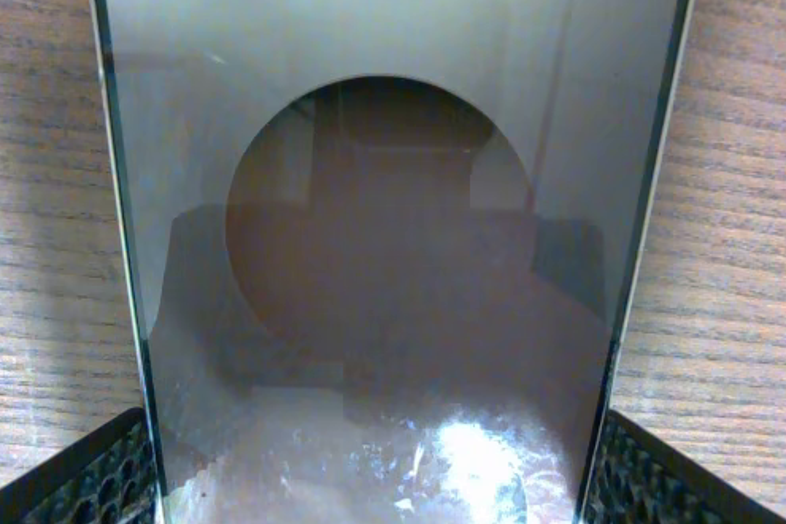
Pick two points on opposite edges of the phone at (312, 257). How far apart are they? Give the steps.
Real size: about 8.8 cm
Endpoints: (126, 257), (637, 257)
Size in pixels = 637 - 126 = 511 px
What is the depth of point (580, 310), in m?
0.091
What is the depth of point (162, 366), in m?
0.091
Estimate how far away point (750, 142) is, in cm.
8.7
